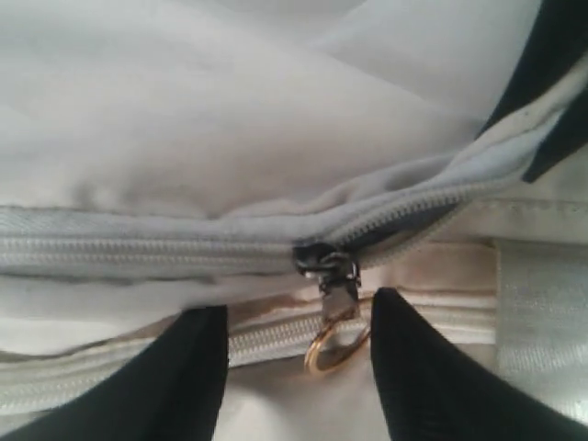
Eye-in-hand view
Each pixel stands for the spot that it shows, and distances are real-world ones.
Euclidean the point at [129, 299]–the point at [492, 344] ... 9.7 cm
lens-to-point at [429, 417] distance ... 8.9 cm
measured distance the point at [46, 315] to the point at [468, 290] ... 10.9 cm
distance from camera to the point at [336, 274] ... 10.7 cm
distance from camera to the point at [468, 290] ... 12.8 cm
